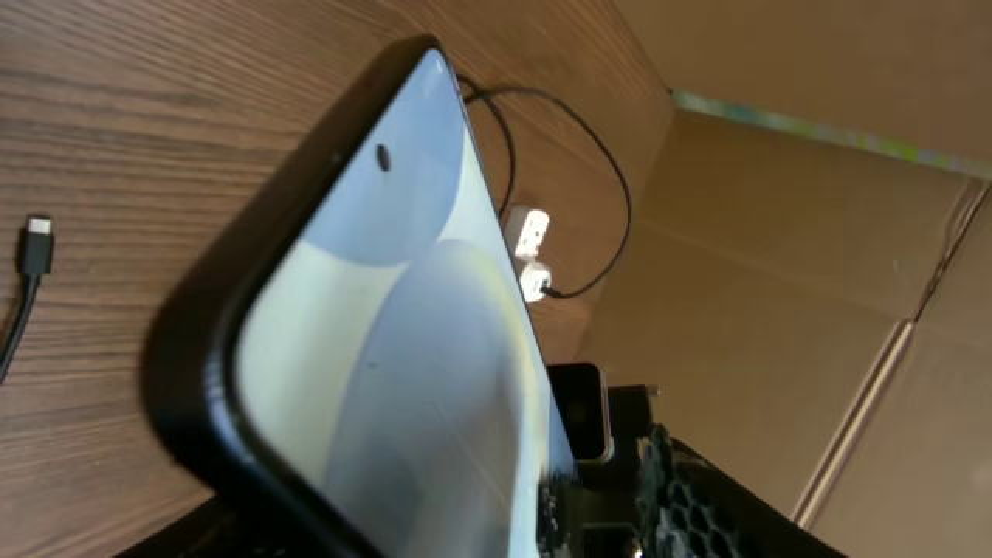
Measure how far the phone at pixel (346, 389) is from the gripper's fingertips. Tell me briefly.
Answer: The distance separating the phone at pixel (346, 389) from the fingertips is 0.047 m.
